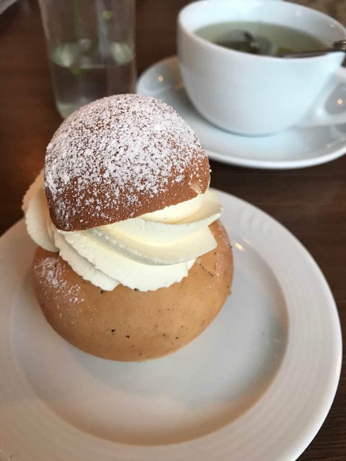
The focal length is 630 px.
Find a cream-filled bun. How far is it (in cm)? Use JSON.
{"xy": [127, 231], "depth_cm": 27.3}
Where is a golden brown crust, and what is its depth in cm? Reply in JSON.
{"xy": [134, 309], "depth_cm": 27.8}
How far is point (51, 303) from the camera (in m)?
0.283
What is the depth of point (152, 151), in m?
0.263
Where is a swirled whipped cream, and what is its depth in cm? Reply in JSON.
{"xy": [129, 242], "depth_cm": 27.3}
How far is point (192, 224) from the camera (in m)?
0.278
